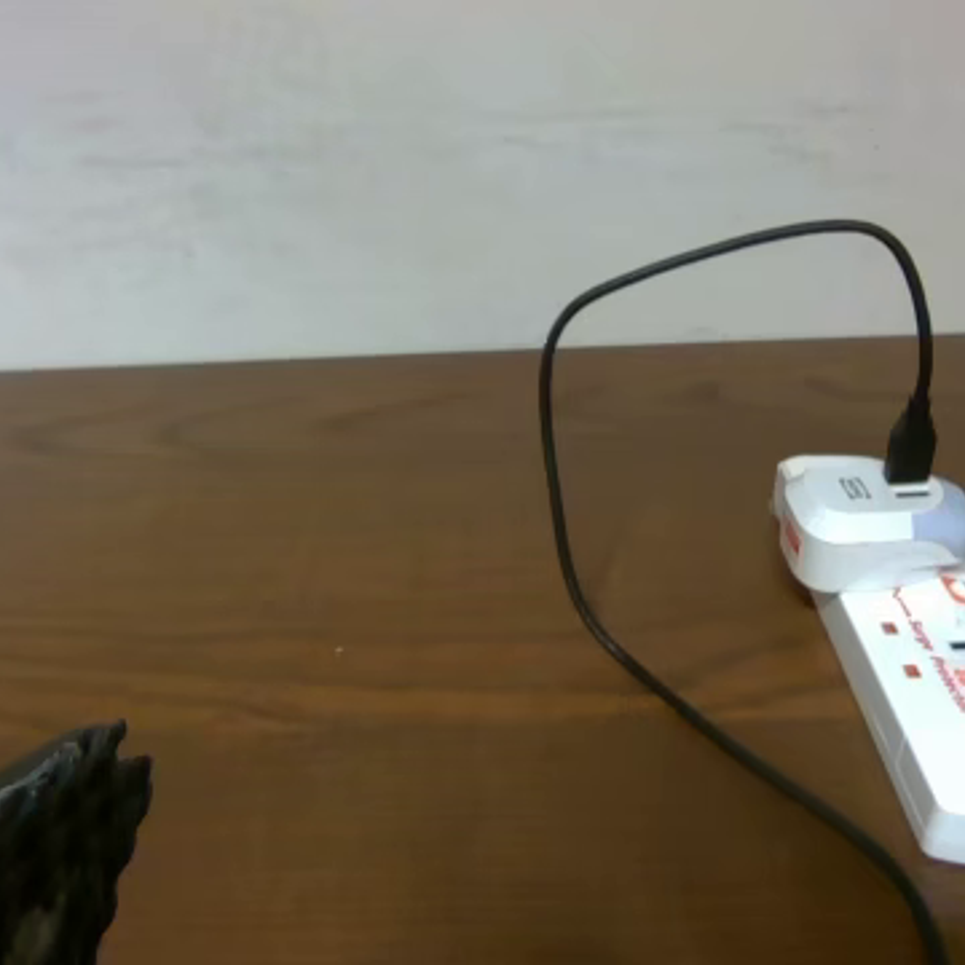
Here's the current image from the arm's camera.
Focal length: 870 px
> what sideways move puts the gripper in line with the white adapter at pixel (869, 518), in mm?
For the white adapter at pixel (869, 518): 129 mm to the right.
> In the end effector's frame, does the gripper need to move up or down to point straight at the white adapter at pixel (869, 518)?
To aim directly at the white adapter at pixel (869, 518), the end effector must shift, in its own frame, down.
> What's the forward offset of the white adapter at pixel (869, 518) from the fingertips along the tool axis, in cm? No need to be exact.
24 cm ahead.
